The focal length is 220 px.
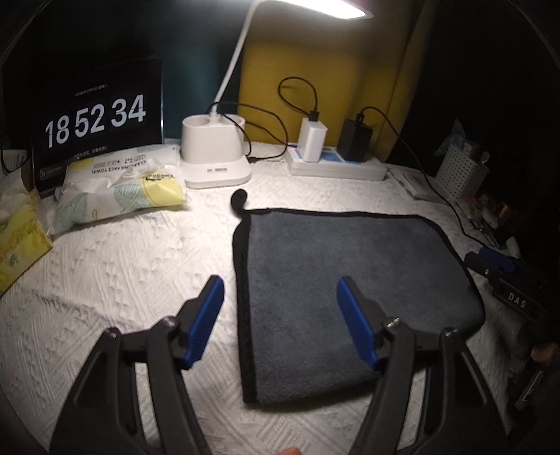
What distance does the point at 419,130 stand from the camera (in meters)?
0.38

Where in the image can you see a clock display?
(95,119)

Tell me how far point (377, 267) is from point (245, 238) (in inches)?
5.49

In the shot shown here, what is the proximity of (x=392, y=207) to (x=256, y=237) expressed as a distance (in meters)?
0.23

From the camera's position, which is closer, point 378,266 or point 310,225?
point 378,266

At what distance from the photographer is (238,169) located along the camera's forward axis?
293mm

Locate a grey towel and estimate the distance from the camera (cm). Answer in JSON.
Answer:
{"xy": [343, 266], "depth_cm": 20.1}

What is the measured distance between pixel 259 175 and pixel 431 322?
0.942 feet

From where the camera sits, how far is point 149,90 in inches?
9.11

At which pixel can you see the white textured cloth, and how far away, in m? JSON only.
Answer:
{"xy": [123, 266], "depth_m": 0.162}

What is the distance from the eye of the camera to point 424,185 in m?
0.36

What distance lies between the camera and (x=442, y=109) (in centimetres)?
33.2

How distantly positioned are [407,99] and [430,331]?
388 mm

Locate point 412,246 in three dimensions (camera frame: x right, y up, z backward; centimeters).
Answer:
(17.0, -2.6, -23.7)

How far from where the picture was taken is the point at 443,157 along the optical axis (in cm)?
40.6

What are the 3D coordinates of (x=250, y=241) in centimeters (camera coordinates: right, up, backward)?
(-2.7, -1.4, -20.5)

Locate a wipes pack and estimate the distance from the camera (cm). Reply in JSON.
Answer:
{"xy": [119, 193], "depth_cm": 17.7}

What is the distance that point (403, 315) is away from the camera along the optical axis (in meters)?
0.16

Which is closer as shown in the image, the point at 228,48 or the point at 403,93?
the point at 228,48

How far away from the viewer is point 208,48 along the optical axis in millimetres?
229

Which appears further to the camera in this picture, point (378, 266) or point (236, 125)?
point (236, 125)
